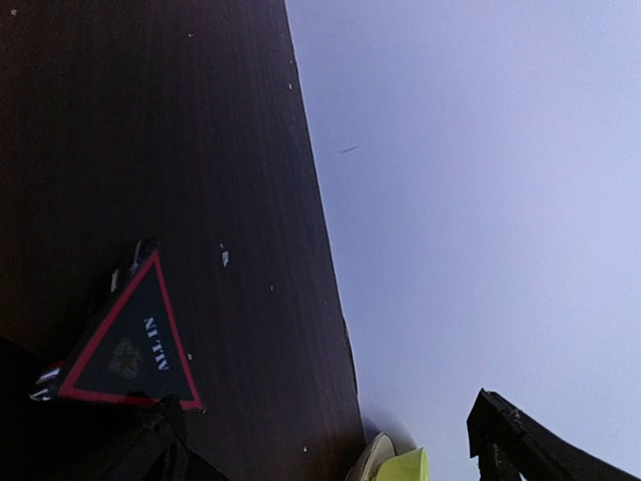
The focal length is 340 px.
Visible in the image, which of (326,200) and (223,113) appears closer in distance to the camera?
(223,113)

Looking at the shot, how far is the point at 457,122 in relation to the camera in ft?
0.99

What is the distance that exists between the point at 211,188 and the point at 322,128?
206mm

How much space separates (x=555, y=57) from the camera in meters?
0.26

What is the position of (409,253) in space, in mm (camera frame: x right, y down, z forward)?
(80, 15, 319)

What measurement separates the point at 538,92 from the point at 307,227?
0.865 feet

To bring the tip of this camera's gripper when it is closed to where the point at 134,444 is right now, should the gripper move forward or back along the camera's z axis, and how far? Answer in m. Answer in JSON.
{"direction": "back", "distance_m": 0.029}

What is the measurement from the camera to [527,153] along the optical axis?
279 millimetres

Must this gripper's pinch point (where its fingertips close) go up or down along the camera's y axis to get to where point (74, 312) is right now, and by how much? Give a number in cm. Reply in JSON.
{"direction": "up", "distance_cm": 3.2}

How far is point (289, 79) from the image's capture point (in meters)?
0.31

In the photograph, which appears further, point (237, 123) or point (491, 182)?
point (491, 182)

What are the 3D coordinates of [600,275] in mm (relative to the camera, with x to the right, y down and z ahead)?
(268, 36, 255)

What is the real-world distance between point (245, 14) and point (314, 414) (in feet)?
1.04

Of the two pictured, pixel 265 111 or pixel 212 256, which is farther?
pixel 265 111

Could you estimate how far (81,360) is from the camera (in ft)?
0.22

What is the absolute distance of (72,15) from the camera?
8.4 centimetres

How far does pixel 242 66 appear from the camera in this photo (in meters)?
0.22

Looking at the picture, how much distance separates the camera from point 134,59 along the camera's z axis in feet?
0.39

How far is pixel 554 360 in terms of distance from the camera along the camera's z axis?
0.889 ft

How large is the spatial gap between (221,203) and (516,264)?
264 mm

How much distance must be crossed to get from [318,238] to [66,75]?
242 millimetres

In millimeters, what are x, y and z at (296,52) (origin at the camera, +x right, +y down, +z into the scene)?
(-33, -211, 349)

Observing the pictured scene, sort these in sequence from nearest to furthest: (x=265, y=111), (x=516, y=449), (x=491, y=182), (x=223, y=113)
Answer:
(x=516, y=449)
(x=223, y=113)
(x=265, y=111)
(x=491, y=182)

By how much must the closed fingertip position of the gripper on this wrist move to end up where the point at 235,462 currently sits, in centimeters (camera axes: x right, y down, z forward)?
(-4.3, 5.0, 3.9)

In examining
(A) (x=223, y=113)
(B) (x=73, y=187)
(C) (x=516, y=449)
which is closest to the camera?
(C) (x=516, y=449)

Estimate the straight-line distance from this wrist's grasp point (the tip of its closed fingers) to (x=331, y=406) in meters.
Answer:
0.18

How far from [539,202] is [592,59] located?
0.18m
